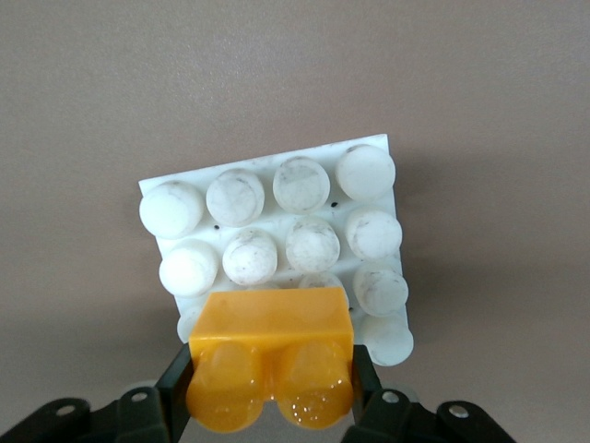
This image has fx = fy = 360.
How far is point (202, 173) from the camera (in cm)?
18.4
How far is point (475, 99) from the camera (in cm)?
18.5
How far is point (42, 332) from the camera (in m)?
0.206
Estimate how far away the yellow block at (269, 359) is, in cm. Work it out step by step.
Actual span ≈ 6.1 cm
Opposite edges: (192, 362), (352, 357)
Apparent span = √((352 - 192)² + (362 - 357)²) = 160 px
Depth = focal length × actual span / apparent span = 360 × 6.1 / 160 = 13.7 cm
